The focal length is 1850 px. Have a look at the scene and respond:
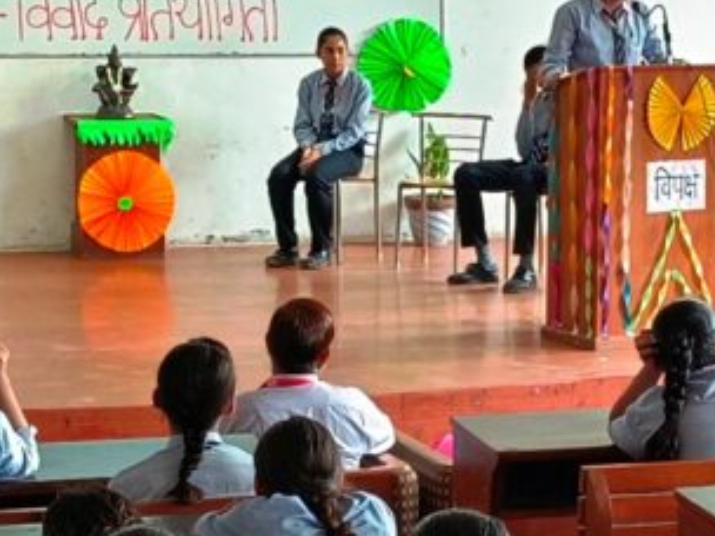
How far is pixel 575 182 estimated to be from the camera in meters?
6.58

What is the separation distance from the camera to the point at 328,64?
8450 millimetres

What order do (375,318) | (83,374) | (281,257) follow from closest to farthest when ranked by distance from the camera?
(83,374) < (375,318) < (281,257)

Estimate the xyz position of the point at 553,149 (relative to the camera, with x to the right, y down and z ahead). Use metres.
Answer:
(0.71, -0.43, 6.72)

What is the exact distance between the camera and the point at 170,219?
8867 millimetres

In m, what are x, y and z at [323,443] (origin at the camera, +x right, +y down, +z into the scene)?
(-0.05, 0.28, 2.97)

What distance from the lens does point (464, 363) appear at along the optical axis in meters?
6.38

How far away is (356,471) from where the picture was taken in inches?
140

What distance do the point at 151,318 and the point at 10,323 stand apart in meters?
0.54

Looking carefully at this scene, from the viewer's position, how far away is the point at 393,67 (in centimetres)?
924

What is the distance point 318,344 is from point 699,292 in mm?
3067

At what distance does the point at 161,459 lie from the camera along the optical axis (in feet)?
11.3

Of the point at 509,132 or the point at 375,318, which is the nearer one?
the point at 375,318

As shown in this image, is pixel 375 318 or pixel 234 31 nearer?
pixel 375 318

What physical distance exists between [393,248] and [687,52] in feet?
6.45

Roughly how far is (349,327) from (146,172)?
202 cm

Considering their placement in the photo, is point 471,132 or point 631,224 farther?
point 471,132

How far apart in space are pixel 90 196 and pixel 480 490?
472cm

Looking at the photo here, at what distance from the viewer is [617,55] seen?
7.08 metres

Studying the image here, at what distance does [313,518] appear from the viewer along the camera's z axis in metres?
2.97

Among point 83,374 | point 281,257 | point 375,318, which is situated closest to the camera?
point 83,374

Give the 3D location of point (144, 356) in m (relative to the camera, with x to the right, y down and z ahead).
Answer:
(-0.74, 0.31, 6.40)

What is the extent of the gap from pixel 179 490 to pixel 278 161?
597 centimetres
